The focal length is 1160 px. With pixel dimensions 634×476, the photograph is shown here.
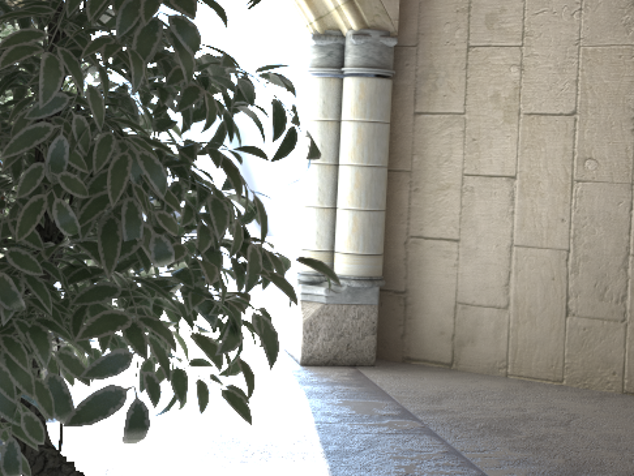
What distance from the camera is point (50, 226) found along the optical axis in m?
1.62

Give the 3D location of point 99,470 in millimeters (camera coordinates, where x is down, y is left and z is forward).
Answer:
(654, 611, 3309)

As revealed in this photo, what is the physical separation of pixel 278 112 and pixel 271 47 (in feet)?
20.4

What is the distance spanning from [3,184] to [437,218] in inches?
189

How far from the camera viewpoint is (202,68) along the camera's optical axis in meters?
1.61

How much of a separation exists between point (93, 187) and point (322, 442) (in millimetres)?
3014

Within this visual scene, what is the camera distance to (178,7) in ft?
4.31

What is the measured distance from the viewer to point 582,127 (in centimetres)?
569

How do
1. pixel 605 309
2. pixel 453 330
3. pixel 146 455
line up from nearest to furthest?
1. pixel 146 455
2. pixel 605 309
3. pixel 453 330

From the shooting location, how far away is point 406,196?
6270 mm

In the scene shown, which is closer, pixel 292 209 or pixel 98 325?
pixel 98 325

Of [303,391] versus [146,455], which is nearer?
[146,455]

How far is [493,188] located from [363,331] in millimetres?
1015

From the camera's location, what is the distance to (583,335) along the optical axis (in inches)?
225

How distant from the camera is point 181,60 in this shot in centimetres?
143

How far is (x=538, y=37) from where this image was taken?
229 inches

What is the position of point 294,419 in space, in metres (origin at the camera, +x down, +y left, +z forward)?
(0.73, 0.09, 4.68)

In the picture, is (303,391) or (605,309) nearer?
(303,391)

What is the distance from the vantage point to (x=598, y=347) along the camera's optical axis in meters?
5.66

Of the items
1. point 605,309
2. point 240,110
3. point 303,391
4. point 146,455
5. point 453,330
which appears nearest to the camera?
point 240,110

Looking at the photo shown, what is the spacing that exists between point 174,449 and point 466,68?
9.38 ft

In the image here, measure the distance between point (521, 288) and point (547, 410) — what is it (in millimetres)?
939

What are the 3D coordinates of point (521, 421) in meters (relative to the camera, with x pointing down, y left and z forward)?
(0.77, -0.85, 4.82)
